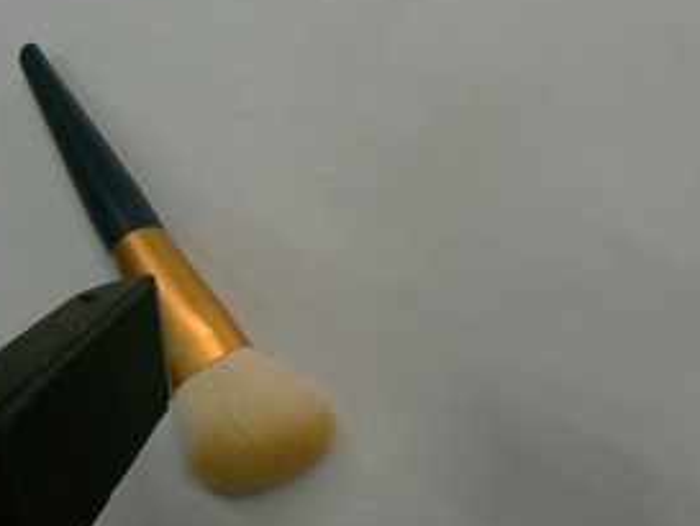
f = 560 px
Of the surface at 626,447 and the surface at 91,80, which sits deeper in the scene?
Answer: surface at 91,80
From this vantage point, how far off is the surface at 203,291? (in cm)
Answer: 15.3
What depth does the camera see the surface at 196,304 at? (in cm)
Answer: 14.8
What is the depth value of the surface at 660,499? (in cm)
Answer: 13.0
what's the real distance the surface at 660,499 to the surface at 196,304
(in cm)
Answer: 12.7
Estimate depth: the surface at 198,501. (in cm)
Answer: 14.4
